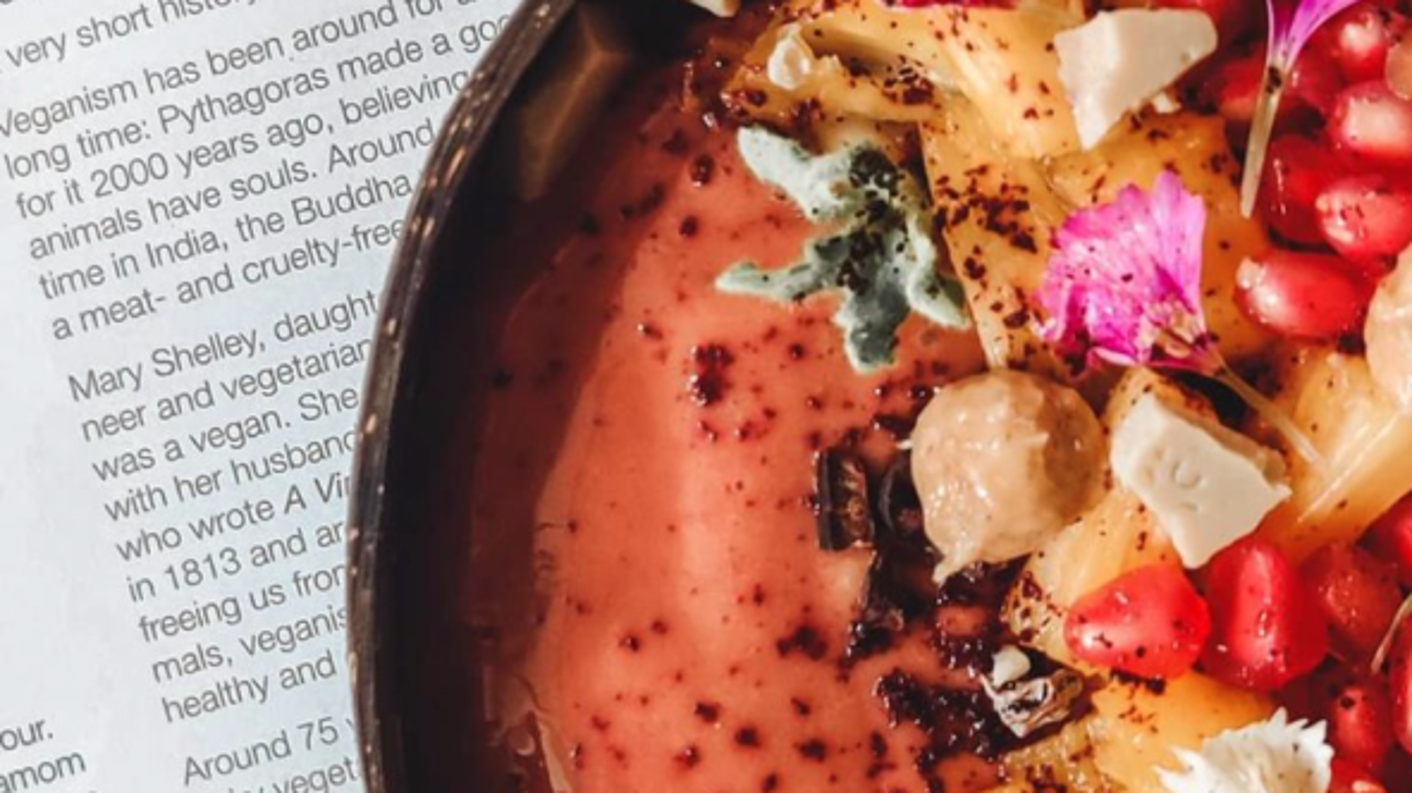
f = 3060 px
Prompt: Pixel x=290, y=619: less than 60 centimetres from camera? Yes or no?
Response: yes

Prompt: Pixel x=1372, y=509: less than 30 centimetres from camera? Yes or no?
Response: yes

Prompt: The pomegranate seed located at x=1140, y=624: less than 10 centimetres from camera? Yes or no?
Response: no

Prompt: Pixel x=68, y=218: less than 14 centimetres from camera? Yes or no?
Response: no

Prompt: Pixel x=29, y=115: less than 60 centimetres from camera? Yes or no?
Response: yes

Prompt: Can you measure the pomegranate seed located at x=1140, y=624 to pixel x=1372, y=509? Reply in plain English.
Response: Between the pomegranate seed located at x=1140, y=624 and pixel x=1372, y=509, the distance is 2.0 centimetres.

